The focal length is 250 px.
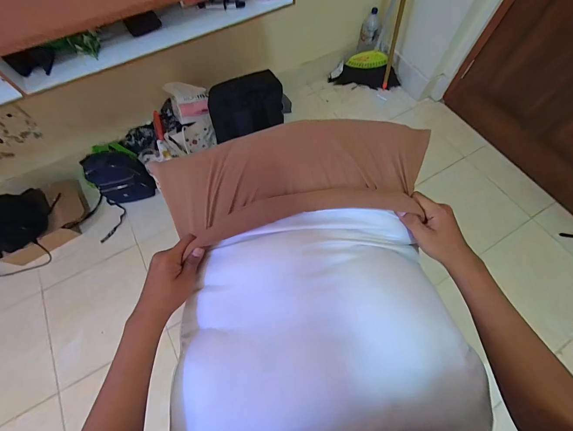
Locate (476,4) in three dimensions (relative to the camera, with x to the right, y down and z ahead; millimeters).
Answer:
(757, -837, 1001)

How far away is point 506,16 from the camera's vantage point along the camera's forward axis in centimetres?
101.3

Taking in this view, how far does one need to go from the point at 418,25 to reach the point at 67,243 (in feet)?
6.103

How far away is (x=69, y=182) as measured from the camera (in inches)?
43.74

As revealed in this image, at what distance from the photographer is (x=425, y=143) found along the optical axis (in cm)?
45.0

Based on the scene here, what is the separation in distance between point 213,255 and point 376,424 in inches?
10.99

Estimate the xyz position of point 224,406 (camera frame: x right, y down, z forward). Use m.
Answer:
(-0.072, 0.219, 0.289)

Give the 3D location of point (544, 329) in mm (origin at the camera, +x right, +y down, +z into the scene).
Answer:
(974, 429, 950)

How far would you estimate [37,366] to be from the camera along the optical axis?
2.954 ft

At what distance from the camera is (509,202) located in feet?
3.821

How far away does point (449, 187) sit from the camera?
4.346ft

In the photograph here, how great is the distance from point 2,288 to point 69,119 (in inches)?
29.55

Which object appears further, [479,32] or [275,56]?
[275,56]

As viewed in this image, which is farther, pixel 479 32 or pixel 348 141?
pixel 479 32

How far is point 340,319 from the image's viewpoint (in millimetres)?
305

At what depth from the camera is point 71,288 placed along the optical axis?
1.013 m

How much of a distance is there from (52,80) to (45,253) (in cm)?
72.7

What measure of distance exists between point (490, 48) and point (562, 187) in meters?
0.686

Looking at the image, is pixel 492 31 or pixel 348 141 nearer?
pixel 348 141

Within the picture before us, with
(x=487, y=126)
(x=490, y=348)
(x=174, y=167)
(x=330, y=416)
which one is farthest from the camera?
(x=487, y=126)

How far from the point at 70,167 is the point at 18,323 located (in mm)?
680

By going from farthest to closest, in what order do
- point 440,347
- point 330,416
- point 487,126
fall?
point 487,126
point 440,347
point 330,416

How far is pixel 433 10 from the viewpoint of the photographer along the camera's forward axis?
1122mm
